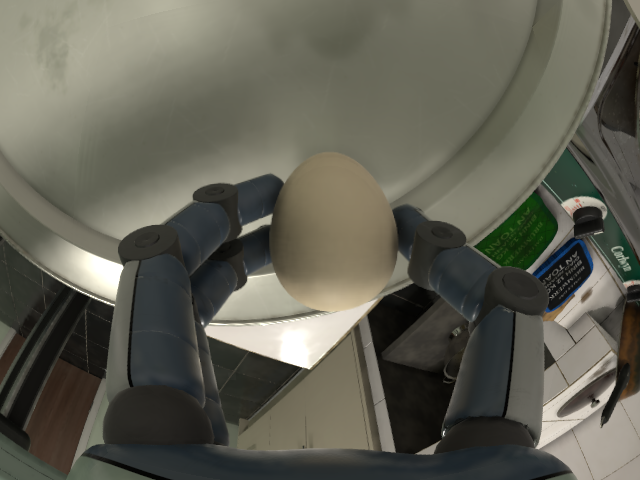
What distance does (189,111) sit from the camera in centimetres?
15.7

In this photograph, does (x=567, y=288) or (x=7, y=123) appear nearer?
(x=7, y=123)

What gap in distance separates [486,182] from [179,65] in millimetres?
194

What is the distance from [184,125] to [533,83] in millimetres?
210

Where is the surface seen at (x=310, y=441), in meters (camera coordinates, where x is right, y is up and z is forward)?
(-0.040, -0.840, 1.126)

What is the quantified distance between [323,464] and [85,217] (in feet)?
0.782

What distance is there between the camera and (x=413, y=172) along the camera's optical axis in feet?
0.612

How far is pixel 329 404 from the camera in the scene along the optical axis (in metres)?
1.144

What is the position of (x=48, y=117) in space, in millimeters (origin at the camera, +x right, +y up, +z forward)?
(-182, 82, 144)

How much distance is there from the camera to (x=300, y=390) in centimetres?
140.7

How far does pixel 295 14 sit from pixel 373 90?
6.0 cm

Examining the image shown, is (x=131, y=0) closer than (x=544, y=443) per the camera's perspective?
Yes

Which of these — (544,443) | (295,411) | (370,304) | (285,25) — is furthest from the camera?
(295,411)

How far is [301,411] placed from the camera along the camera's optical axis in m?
1.306

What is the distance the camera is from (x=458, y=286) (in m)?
0.088

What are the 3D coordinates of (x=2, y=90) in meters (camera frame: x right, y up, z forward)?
(-0.229, 0.108, 0.124)

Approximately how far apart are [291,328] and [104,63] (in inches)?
9.60

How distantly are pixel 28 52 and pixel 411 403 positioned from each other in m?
1.214

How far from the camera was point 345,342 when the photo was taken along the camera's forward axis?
1.257m

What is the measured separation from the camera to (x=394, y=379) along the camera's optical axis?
1026 mm

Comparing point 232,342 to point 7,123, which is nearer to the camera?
point 7,123

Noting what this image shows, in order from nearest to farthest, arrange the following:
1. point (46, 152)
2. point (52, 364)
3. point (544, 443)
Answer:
1. point (46, 152)
2. point (52, 364)
3. point (544, 443)

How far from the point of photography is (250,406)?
1.883 metres
